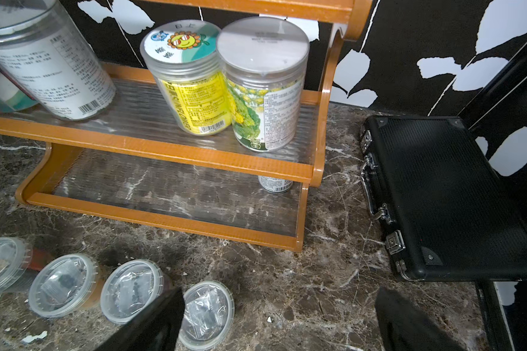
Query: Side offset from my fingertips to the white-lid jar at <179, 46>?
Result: The sideways correction needed to align the end effector with the white-lid jar at <179, 46> is 9.8 cm left.
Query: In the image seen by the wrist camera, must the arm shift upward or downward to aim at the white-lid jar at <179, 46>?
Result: To point right at the white-lid jar at <179, 46>, the image-frame shift for the gripper is up.
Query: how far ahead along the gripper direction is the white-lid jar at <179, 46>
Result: The fingertips would draw level with the white-lid jar at <179, 46> after a forward move of 16.8 cm.
